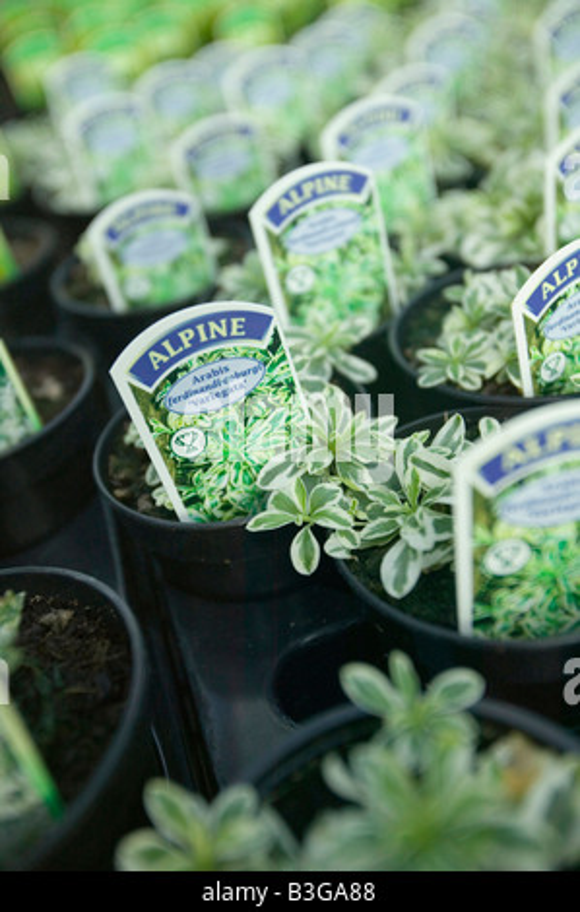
Q1. Tell me the distance between the camera and the small succulent plant seen at (x=476, y=334).
A1. 51.0 cm

Q2. what depth is the plant label stake seen at (x=212, y=404) at
A2. 44.8 cm

Q3. Check whether the width of the plant label stake seen at (x=212, y=404) is under 10 cm. (yes/no)
A3. yes

